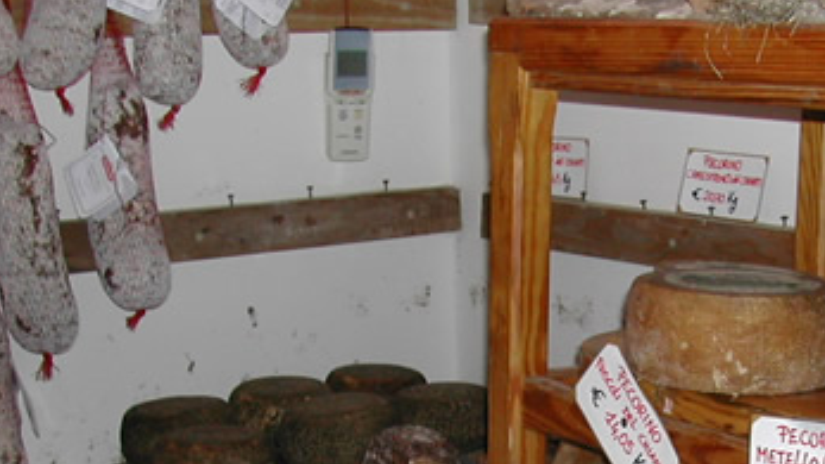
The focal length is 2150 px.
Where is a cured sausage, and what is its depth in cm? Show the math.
Location: (139, 215)
Endpoints: (110, 24), (134, 324)
Apparent span = √((134 - 110)² + (324 - 24)²) = 301 px
Real span ≈ 29.5 cm
Depth = focal length × real span / apparent span = 2150 × 29.5 / 301 = 210.7 cm
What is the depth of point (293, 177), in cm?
238.4
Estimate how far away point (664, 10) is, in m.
1.420
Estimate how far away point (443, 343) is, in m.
2.605
